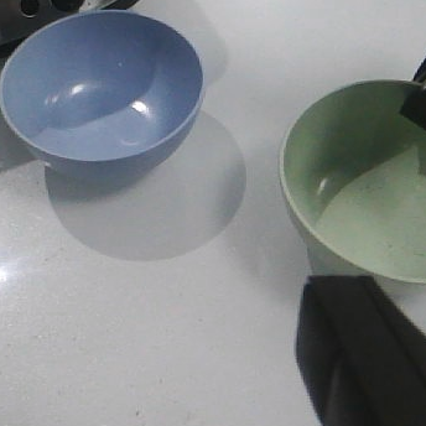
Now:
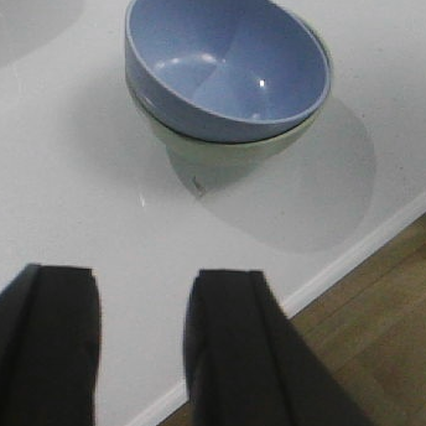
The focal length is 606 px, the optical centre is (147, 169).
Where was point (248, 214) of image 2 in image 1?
hidden
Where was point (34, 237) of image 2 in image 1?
[150, 326]
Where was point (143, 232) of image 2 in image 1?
[274, 344]
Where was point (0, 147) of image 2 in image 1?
[123, 213]
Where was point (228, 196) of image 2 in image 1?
hidden
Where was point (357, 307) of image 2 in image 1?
out of view
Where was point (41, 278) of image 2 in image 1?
on the gripper
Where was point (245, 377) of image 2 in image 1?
on the gripper
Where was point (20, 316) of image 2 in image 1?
on the gripper
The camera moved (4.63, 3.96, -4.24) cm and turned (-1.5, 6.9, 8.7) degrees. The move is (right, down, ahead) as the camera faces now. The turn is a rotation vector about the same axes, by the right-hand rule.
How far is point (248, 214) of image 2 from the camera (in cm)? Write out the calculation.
Same point in image 1: hidden, so can't triangulate
Depth by eye ~ 39.9 cm
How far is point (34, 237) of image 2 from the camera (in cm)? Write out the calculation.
Same point in image 1: (150, 326)
Lens distortion: small
With the camera's turn undone = (150, 326) rotated by (1.5, -6.9, -8.7) degrees = (100, 313)
Parallax in y = 313 - 237 = 76 px
Pixels from centre = 313 - 169 = 144 px
Depth = (focal length * move down - pixels from centre * move ahead) / parallax = (606 * 3.96 - 144 * (-4.24)) / 76 = (2399.76 - (-610.56)) / 76 = 3010.32 / 76 = 39.6 cm
